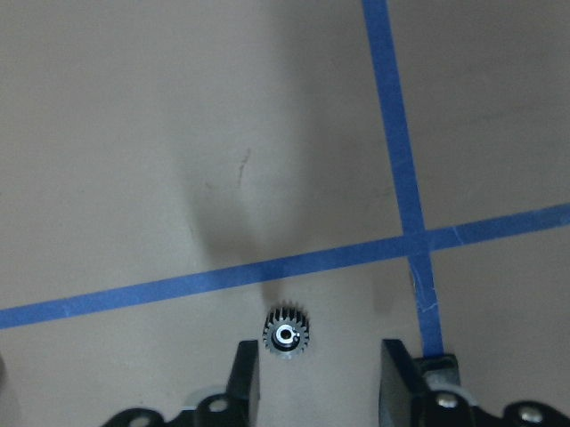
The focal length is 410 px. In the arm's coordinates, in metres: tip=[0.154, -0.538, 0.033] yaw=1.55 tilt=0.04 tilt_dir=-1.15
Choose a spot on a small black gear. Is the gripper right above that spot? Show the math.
Small black gear: pixel (286, 329)
Going straight down, the gripper lands at: (316, 323)
Gap right in the image ≈ -0.014 m
Gap up in the image ≈ 0.000 m
Image right, in the arm's axes = (cos(yaw), sin(yaw)) = (cos(1.55), sin(1.55)) = (0.021, 1.000)
Image up, in the arm's axes = (-sin(yaw), cos(yaw)) = (-1.000, 0.021)
Move = gap right * image right + gap up * image up = -0.014 * (0.021, 1.000) + 0.000 * (-1.000, 0.021) = (0.000, -0.014) m
Goal = tip + move = (0.154, -0.538) + (0.000, -0.014) = (0.154, -0.552) m
Distance to move = sqrt(0.000^2 + (-0.014)^2) = 0.014 m
Lined up (within 0.02 m)? 0.014 < 0.02, so yes
